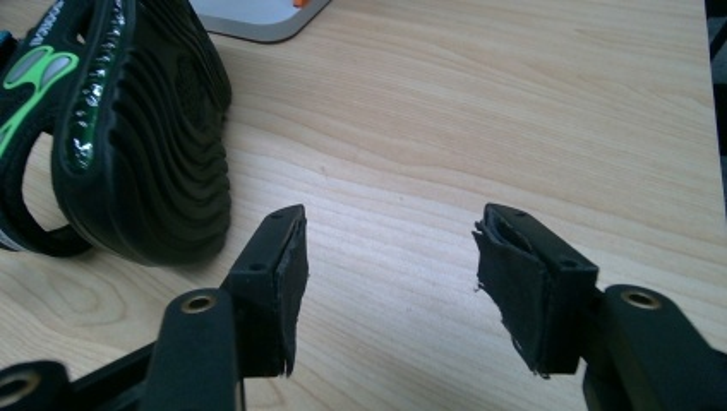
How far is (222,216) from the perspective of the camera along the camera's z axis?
16.6 centimetres

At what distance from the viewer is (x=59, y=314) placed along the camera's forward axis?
0.503 feet

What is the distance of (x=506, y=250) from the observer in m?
0.084

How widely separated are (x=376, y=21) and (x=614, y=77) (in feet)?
0.547

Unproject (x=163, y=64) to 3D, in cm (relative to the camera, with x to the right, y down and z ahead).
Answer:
(-8.0, -5.7, 14.9)

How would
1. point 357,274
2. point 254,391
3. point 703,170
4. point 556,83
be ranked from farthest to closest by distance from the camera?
point 556,83
point 703,170
point 357,274
point 254,391

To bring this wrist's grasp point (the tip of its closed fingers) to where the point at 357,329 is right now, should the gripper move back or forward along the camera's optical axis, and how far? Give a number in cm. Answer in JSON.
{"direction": "forward", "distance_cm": 3.3}

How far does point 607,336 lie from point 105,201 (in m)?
0.132

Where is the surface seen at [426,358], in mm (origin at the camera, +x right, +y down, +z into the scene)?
(23, 57, 138)

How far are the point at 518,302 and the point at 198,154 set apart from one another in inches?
5.29

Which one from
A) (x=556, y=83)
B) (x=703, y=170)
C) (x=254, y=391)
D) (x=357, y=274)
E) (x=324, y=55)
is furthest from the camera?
(x=324, y=55)

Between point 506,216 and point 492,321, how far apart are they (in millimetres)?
70

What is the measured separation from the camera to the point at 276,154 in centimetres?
20.3

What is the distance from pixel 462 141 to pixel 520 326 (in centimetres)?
14.0

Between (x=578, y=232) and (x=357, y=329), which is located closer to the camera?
(x=357, y=329)

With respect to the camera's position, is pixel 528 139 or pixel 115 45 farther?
pixel 528 139

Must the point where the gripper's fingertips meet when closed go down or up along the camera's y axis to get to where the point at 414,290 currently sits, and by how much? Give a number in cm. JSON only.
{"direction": "down", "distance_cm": 2.9}

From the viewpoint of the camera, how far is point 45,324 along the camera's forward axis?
15.1 cm

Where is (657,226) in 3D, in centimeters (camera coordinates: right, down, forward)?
(13.3, 1.0, 16.7)

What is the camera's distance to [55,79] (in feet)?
0.455

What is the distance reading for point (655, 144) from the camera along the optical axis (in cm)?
19.6

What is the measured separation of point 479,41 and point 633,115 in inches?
4.26

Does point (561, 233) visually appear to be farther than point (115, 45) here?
Yes

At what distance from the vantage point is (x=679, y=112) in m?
0.209

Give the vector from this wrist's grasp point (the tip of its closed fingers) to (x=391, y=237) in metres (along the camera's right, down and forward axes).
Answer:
(0.004, 0.008, 0.057)

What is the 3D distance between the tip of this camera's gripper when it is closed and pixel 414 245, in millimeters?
56

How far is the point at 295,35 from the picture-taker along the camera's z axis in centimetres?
27.6
